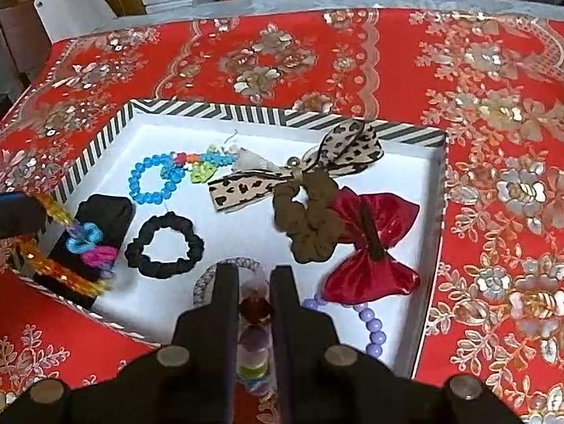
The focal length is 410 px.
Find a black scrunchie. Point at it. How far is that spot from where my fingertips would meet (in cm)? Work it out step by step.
Where the fingertips would meet: pixel (250, 284), depth ≈ 12.9 cm
Black scrunchie: pixel (134, 252), depth ≈ 32.4 cm
Forward = object depth - fingertip depth = 32.4 - 12.9 = 19.5 cm
Right of the fingertips ≈ -9.5 cm
Down from the fingertips ≈ 3.0 cm
Distance = sqrt(forward^2 + right^2 + down^2) = sqrt(19.5^2 + (-9.5)^2 + 3.0^2) = 21.9 cm
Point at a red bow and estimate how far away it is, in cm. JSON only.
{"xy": [377, 222], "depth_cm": 28.4}
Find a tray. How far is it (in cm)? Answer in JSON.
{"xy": [141, 309], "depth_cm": 29.4}
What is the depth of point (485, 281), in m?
0.247
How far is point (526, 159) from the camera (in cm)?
30.5
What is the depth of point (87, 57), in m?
0.646
